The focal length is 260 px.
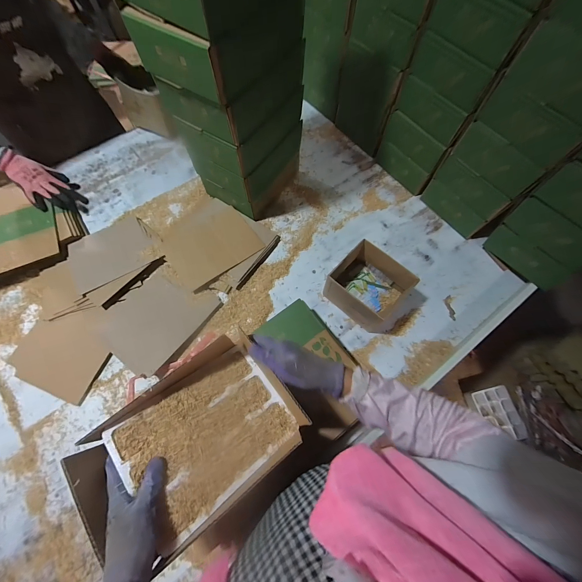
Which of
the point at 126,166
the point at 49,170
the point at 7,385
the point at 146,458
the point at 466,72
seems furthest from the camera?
the point at 126,166

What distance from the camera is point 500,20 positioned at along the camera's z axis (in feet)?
1.589

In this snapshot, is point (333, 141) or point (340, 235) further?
point (333, 141)

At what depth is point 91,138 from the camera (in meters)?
0.917

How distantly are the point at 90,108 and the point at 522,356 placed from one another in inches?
80.51

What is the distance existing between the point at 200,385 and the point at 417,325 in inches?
21.42

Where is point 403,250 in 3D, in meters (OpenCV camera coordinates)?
(0.333, -0.120, 0.779)

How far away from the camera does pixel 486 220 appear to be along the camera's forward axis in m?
0.700

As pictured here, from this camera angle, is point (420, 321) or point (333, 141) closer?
point (420, 321)

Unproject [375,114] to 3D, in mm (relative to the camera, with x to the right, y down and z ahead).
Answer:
(255, -532, 799)

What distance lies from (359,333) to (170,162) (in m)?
0.830

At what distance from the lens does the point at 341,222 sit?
0.810m

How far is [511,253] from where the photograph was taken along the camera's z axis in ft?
2.282

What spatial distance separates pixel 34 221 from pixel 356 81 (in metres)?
0.990

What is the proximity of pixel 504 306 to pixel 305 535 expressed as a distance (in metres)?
0.749

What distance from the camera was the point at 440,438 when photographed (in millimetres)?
345

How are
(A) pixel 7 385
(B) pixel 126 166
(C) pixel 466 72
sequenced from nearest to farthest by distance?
(C) pixel 466 72 → (A) pixel 7 385 → (B) pixel 126 166

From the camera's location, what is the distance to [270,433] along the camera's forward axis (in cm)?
43.0

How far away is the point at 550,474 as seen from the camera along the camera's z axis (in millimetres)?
197

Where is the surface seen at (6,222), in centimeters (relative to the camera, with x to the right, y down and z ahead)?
(-75.5, -18.1, 70.2)

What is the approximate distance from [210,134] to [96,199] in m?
0.507

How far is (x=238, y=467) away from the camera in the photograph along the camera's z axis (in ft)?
1.285

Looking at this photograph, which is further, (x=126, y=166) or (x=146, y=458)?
(x=126, y=166)
